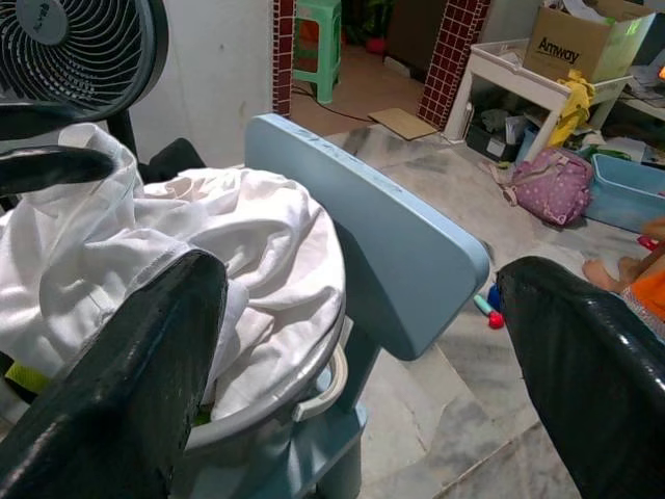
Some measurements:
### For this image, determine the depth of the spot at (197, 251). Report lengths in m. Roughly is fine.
I'd estimate 0.10 metres.

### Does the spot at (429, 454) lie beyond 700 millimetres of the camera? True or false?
True

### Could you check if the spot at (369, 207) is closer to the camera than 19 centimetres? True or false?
False

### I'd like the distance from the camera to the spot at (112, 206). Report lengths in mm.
I'd say 332 millimetres.

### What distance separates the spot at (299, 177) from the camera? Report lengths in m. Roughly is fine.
The camera is 0.53 metres from the spot at (299, 177).

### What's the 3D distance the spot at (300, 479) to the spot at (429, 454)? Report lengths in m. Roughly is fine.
approx 0.44 metres

